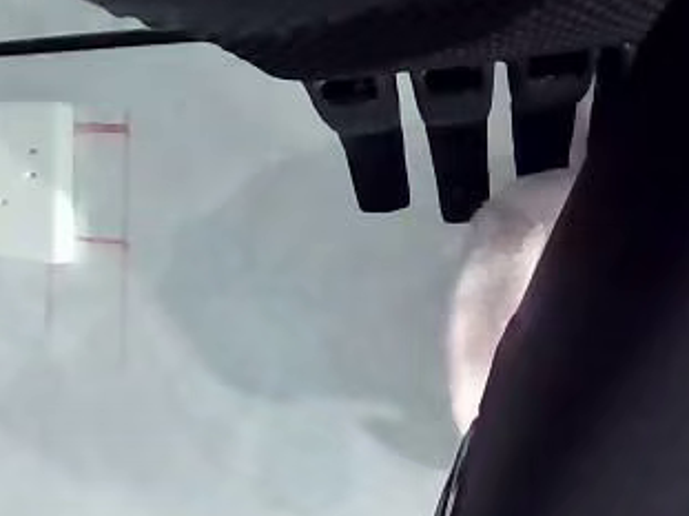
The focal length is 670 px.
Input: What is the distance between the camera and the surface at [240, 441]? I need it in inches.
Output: ~13.0 in
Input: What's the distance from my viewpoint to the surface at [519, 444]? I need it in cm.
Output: ~6.2 cm
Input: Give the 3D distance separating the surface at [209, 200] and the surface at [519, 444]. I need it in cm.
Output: ~28.0 cm
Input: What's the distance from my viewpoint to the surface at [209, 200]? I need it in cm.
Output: ~32.8 cm
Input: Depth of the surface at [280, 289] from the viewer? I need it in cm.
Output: ~30.7 cm
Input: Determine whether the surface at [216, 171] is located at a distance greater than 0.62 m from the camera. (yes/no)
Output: no
